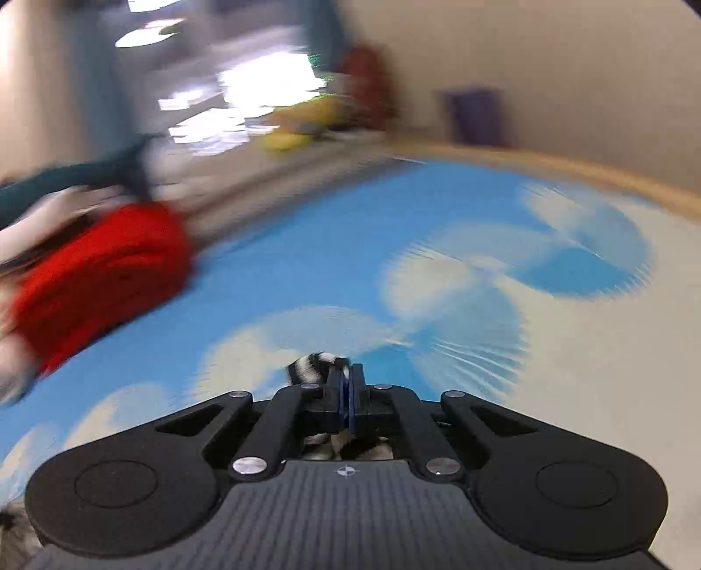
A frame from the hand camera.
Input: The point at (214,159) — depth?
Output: 1.244 m
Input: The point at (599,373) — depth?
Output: 0.228 m
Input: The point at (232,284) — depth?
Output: 0.682 m
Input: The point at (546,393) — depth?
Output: 0.239 m
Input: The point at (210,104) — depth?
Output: 1.676 m
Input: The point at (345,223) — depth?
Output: 0.747 m
